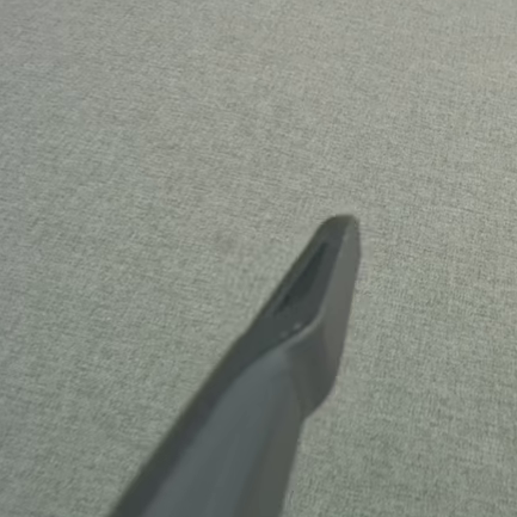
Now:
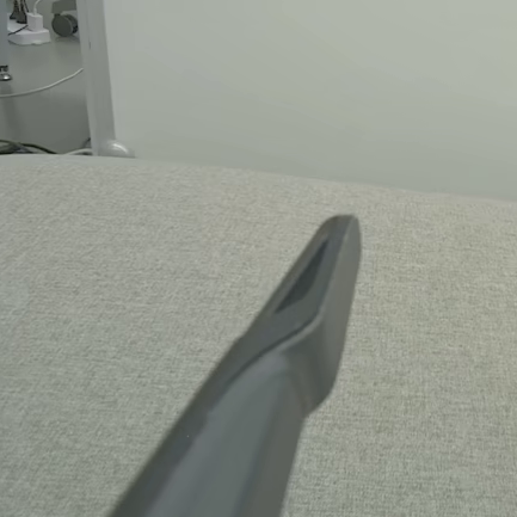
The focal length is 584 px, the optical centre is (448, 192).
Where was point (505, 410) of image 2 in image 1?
out of view
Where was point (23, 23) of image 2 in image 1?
out of view
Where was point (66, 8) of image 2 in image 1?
out of view
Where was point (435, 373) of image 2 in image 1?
out of view
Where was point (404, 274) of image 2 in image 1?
out of view
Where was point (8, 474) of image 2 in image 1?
[300, 130]
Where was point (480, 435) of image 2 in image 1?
out of view
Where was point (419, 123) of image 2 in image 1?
out of view
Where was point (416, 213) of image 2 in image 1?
out of view
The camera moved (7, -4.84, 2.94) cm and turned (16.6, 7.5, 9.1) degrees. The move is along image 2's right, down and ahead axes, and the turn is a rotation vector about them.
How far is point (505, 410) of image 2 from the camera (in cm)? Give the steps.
Match in image 1: out of view, so can't triangulate
Depth by eye ≈ 27.7 cm
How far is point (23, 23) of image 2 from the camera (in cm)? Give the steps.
Match in image 1: out of view, so can't triangulate
Depth by eye ≈ 171.5 cm
